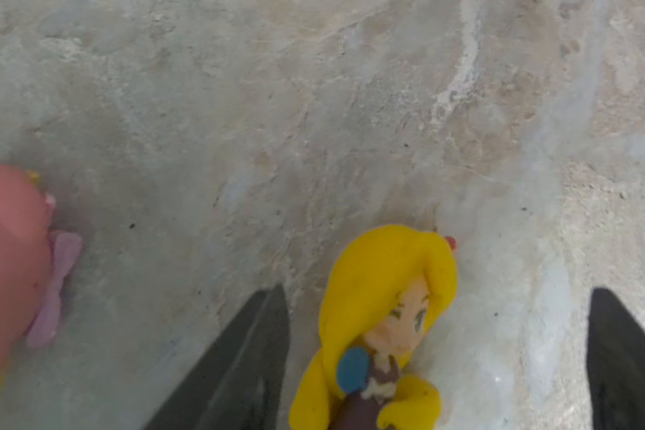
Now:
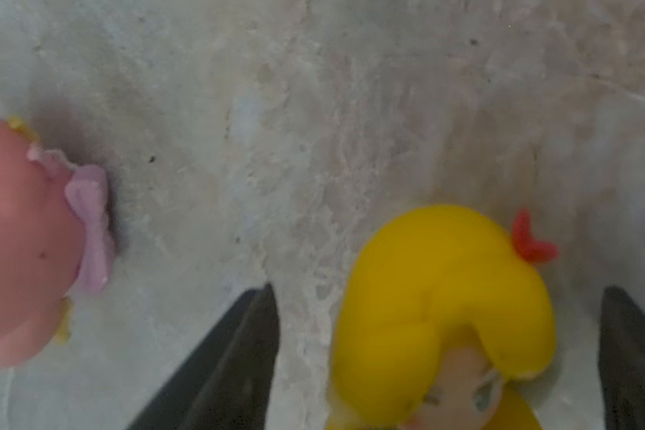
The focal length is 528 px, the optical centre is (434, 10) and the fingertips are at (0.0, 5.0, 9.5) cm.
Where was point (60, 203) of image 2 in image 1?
[49, 249]
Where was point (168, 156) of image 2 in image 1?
[150, 222]
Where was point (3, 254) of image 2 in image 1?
[12, 275]
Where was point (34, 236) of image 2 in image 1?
[36, 267]
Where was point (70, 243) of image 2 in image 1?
[42, 290]
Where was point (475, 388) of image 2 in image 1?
[417, 311]
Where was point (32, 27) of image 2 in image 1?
[37, 111]
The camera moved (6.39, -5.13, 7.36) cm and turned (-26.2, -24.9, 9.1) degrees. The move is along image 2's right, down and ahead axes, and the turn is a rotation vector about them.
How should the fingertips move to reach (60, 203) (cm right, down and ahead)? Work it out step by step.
Match in image 1: (49, 249)
Lens distortion: small
Corrected for the turn = (49, 249) rotated by (26.2, 24.9, -9.1) degrees = (364, 2)
Disparity in x = 364 − 60 = 304 px
Pixels from centre = 364 − 434 = -70 px
Depth = (focal length × move right − pixels from centre × move ahead) ÷ disparity = (528 × 6.39 − (-70) × 7.36) ÷ 304 = (3373.92 − (-515.2)) ÷ 304 = 3889.12 ÷ 304 = 12.8 cm
Right of the camera ≈ -9.1 cm
Down from the camera ≈ 4.4 cm
Offset = (right, down, depth) − fingertips = (-9.1, 4.4, 12.8) − (0.0, 5.0, 9.5) = (-9.1, -0.6, 3.3) cm
Between the fingers? no
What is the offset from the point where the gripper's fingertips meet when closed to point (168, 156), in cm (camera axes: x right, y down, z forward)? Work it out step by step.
Match in image 1: (150, 222)
Lens distortion: small
Corrected for the turn = (150, 222) rotated by (26.2, 24.9, -9.1) degrees = (427, -23)
Disparity in x = 427 − 168 = 259 px
Pixels from centre = 427 − 434 = -7 px
Depth = (focal length × move right − pixels from centre × move ahead) ÷ disparity = (528 × 6.39 − (-7) × 7.36) ÷ 259 = (3373.92 − (-51.52)) ÷ 259 = 3425.44 ÷ 259 = 13.2 cm
Right of the camera ≈ -6.7 cm
Down from the camera ≈ 3.4 cm
Offset = (right, down, depth) − fingertips = (-6.7, 3.4, 13.2) − (0.0, 5.0, 9.5) = (-6.7, -1.6, 3.7) cm
Between the fingers? no
